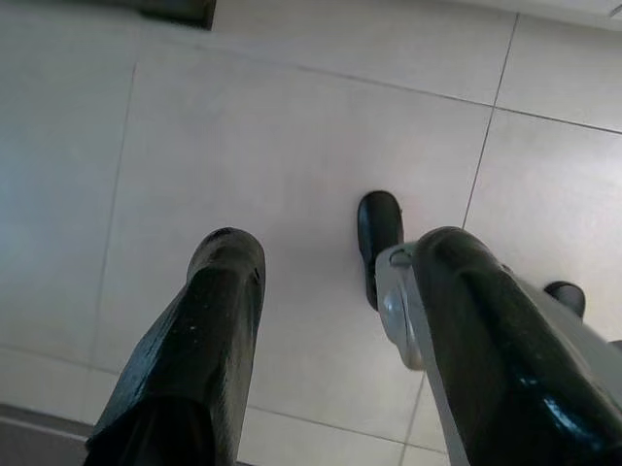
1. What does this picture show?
It looks down past two dark gripper fingers at a pale tiled floor, with dark rounded shapes that look like shoe tips near the right finger and a dark object at the top edge.
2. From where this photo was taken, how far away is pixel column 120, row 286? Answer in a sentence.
The image puts pixel column 120, row 286 at a depth of 67.4 centimetres.
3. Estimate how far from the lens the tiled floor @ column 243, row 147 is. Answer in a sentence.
As far as I can tell, the tiled floor @ column 243, row 147 is 63.1 centimetres from the camera.
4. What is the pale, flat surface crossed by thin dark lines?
A tiled floor
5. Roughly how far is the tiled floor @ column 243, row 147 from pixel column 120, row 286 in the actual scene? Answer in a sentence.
A straight line from the tiled floor @ column 243, row 147 to pixel column 120, row 286 would be 32.0 centimetres long.
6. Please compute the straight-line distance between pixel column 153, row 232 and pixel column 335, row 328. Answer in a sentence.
The vector from pixel column 153, row 232 to pixel column 335, row 328 has a length of 34.2 centimetres.
